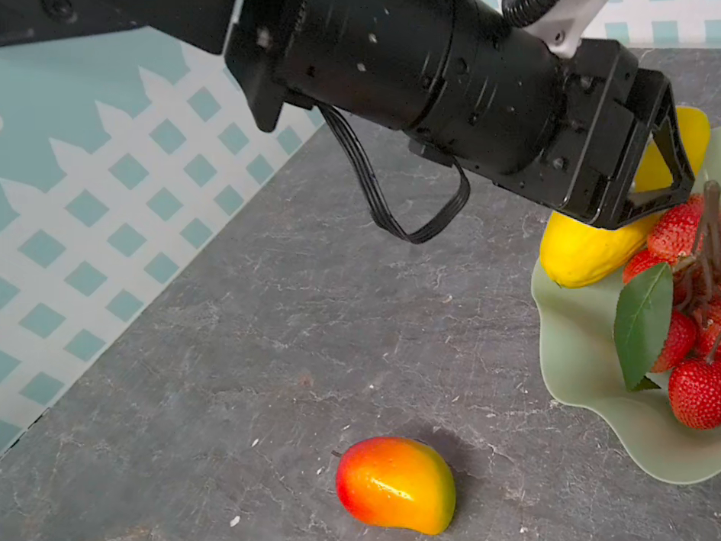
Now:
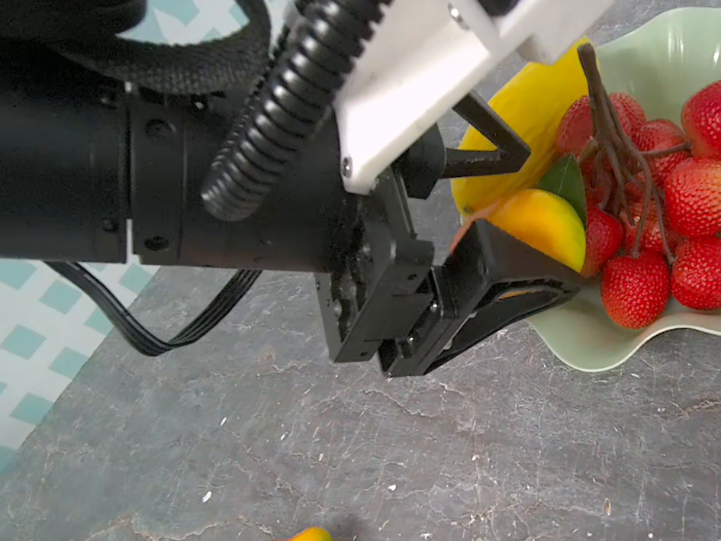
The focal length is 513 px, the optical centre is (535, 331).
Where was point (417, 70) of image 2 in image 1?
moved
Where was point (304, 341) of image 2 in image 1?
[345, 372]
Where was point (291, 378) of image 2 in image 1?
[330, 409]
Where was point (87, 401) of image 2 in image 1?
[106, 393]
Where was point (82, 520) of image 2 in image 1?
[97, 523]
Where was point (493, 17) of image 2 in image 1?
moved
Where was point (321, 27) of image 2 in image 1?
moved
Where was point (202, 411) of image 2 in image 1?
[232, 427]
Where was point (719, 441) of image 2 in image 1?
out of view
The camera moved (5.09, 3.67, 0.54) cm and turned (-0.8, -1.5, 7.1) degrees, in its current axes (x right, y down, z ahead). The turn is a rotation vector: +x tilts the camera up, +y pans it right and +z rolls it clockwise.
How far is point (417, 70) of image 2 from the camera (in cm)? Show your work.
In image 1: it moved, so can't triangulate
Estimated depth ≈ 13.8 cm
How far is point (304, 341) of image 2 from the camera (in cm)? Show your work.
In image 1: (345, 372)
Lens distortion: small
Without the rotation = (345, 372) rotated by (0.8, 1.5, -7.1) degrees = (366, 387)
Shift in x = 366 − 304 = 62 px
Pixels from centre = 366 − 535 = -169 px
Depth = (focal length × move right − pixels from centre × move ahead) / shift = (513 × 5.09 − (-169) × 0.54) / 62 = (2611.17 − (-91.26)) / 62 = 2702.43 / 62 = 43.6 cm
